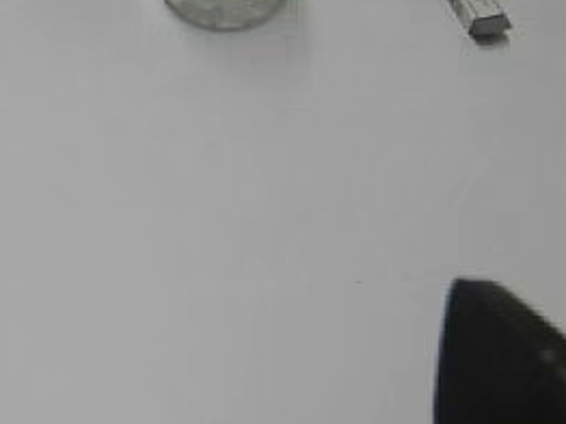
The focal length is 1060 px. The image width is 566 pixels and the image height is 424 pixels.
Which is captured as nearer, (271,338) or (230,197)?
(271,338)

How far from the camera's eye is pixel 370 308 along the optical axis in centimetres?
40.4

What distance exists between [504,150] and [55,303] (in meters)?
0.195

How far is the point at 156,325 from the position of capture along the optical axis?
1.273ft

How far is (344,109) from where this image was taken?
456 millimetres

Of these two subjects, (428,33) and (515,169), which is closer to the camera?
(515,169)

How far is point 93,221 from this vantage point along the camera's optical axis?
0.408 meters

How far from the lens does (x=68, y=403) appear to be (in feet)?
1.205

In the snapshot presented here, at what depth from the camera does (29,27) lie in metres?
0.459

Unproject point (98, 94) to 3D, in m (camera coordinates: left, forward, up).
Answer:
(0.078, 0.443, 0.049)

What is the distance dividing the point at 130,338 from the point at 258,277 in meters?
0.053

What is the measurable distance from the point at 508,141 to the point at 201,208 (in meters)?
0.134

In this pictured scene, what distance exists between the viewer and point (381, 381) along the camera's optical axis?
15.31 inches

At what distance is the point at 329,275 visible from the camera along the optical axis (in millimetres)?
409

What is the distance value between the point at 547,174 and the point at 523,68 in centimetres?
5.7

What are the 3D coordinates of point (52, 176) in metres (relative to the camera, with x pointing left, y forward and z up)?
(0.091, 0.417, 0.013)

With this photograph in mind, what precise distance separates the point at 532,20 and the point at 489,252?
132 millimetres

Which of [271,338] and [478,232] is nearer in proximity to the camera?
[271,338]

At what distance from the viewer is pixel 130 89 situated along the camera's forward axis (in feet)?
1.466

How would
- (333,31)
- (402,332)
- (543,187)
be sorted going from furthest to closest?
(333,31)
(543,187)
(402,332)

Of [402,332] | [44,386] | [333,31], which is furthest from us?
[333,31]

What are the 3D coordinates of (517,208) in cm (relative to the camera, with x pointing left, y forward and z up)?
(-9.1, 43.9, 0.2)

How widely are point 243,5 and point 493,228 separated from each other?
13.9cm
